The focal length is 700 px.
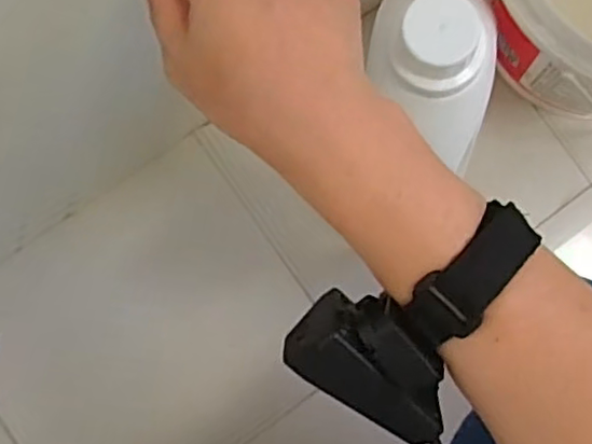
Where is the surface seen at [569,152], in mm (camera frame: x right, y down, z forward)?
(279, -70, 675)

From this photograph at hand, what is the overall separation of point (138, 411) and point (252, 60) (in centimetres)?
55.4

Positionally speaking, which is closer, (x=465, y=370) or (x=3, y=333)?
(x=465, y=370)

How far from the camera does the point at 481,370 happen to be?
0.271 m

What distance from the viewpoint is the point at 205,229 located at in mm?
735

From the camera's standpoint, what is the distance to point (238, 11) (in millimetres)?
269

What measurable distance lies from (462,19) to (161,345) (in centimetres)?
49.3

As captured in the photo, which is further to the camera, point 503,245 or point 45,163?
point 45,163

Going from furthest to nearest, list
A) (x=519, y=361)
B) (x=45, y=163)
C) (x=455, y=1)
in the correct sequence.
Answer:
(x=45, y=163) > (x=455, y=1) > (x=519, y=361)

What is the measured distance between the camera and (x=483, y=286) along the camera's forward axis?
0.855 feet

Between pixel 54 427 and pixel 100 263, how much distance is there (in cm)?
15.8

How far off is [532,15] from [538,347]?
0.284 meters

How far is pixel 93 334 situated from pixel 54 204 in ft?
0.436

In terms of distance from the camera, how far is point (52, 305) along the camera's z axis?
29.09 inches

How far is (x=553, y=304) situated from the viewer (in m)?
0.261

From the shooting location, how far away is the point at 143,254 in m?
0.743

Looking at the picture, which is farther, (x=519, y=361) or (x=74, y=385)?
(x=74, y=385)

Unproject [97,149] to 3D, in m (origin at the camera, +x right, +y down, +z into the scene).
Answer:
(-0.187, -0.073, 0.722)

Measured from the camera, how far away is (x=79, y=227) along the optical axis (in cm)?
73.3

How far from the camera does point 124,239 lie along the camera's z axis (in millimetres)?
741

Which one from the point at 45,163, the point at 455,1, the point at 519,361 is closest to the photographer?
the point at 519,361

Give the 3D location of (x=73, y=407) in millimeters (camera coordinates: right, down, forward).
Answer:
(-205, 175, 745)
